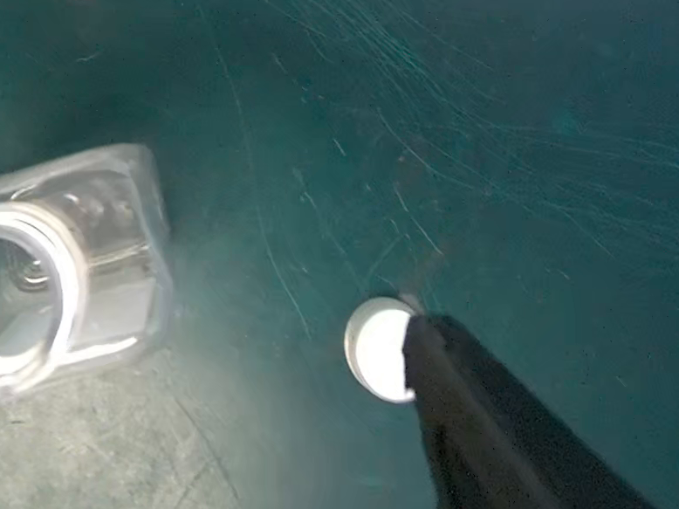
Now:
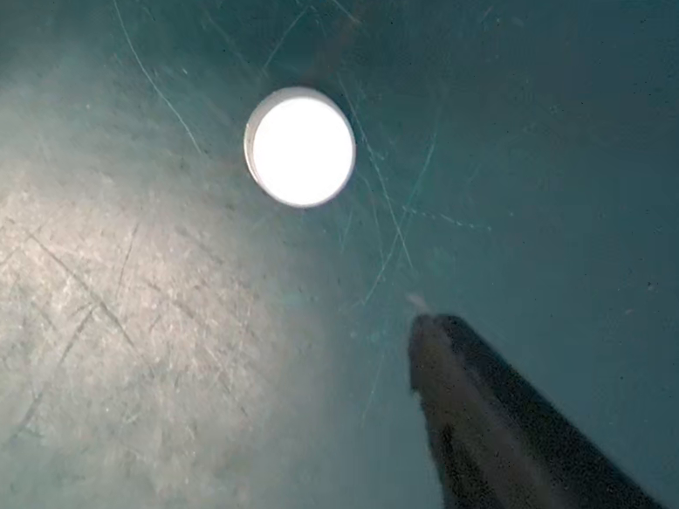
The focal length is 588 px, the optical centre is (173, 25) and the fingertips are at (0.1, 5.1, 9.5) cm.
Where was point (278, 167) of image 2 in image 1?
[371, 363]
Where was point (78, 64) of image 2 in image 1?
[223, 249]
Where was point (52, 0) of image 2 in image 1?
[210, 195]
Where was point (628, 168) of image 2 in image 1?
[648, 412]
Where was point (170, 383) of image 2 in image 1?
out of view
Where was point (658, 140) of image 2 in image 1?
[671, 391]
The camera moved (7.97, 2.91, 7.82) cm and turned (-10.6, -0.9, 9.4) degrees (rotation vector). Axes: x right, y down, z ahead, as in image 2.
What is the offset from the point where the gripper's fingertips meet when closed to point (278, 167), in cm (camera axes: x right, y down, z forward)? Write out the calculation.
Match in image 1: (371, 363)
Lens distortion: small
Corrected for the turn = (371, 363) rotated by (10.6, 0.9, -9.4) degrees = (406, 199)
Parallax in x = 406 − 278 = 128 px
Pixels from centre = 406 − 173 = 233 px
Depth = (focal length × move right − pixels from centre × move ahead) / parallax = (588 × 7.97 − 233 × 7.82) / 128 = (4686.36 − 1822.06) / 128 = 2864.3 / 128 = 22.4 cm
Right of the camera ≈ 4.0 cm
Down from the camera ≈ 5.0 cm
From the fingertips = (right, down, depth) − fingertips = (4.0, 5.0, 22.4) − (0.1, 5.1, 9.5) = (3.9, -0.1, 12.9) cm
Between the fingers? no
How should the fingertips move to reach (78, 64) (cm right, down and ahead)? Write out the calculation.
Match in image 1: (223, 249)
Lens distortion: small
Corrected for the turn = (223, 249) rotated by (10.6, 0.9, -9.4) degrees = (255, 121)
Parallax in x = 255 − 78 = 177 px
Pixels from centre = 255 − 173 = 82 px
Depth = (focal length × move right − pixels from centre × move ahead) / parallax = (588 × 7.97 − 82 × 7.82) / 177 = (4686.36 − 641.24) / 177 = 4045.12 / 177 = 22.9 cm
Right of the camera = (x − centre x) × depth / focal length = (78 − 173) × 22.9 / 588 = -3.7 cm
Down from the camera = (y − centre y) × depth / focal length = (64 − 25) × 22.9 / 588 = 1.5 cm
From the fingertips = (right, down, depth) − fingertips = (-3.7, 1.5, 22.9) − (0.1, 5.1, 9.5) = (-3.8, -3.6, 13.4) cm
Between the fingers? no
